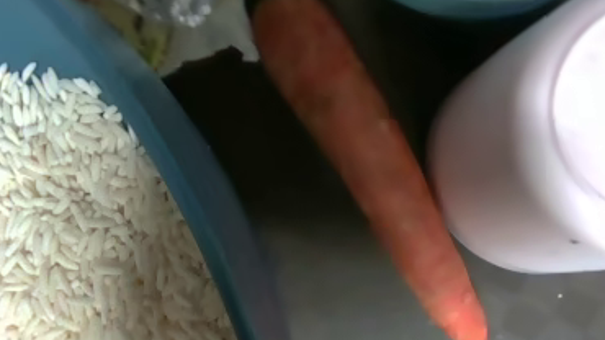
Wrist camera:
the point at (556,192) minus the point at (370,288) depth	-3 inches
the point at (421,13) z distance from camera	8 inches
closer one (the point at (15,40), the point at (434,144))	the point at (15,40)
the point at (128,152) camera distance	4 inches
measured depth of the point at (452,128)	6 inches
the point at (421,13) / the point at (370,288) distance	4 inches
